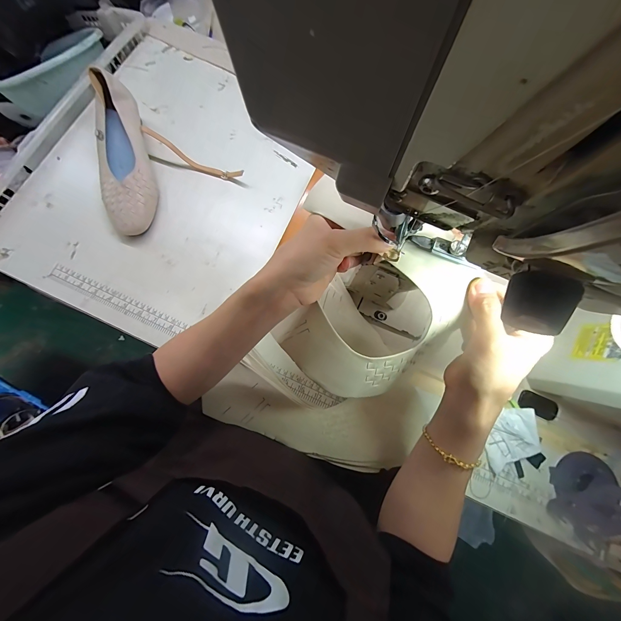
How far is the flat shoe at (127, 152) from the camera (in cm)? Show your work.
Edges: (99, 68), (133, 237)
Physical size parallel to the image plane ≈ 26.2 cm
Size in pixels = √((133 − 99)² + (237 − 68)²) = 172 px
Focal length ≈ 280 px
Depth = focal length × physical size ÷ size in pixels = 280 × 26.2 ÷ 172 = 42.7 cm
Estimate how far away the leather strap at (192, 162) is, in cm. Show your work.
Edges: (141, 131), (241, 176)
Physical size parallel to the image plane ≈ 17.4 cm
Size in pixels = √((241 − 141)² + (176 − 131)²) = 110 px
Depth = focal length × physical size ÷ size in pixels = 280 × 17.4 ÷ 110 = 44.3 cm
